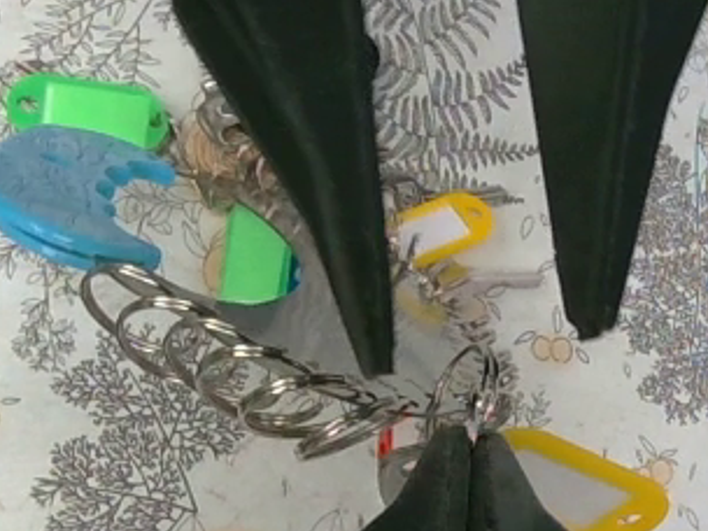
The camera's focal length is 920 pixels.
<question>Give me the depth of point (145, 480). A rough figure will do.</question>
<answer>About 29 cm</answer>
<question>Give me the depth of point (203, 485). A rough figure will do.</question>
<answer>About 29 cm</answer>
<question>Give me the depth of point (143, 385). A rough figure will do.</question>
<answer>About 30 cm</answer>
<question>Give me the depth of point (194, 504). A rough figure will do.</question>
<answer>About 29 cm</answer>
